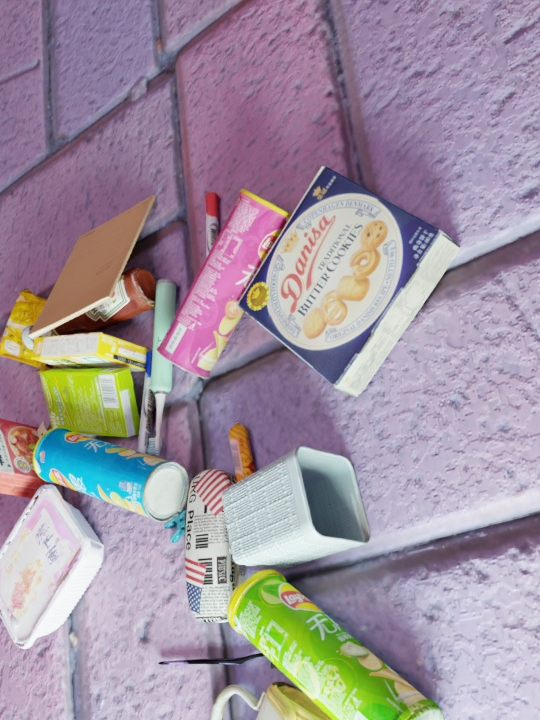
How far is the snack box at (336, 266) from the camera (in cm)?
95.1
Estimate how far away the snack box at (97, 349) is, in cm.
118.3
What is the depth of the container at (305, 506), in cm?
89.7
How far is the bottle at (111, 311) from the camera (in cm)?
120.8
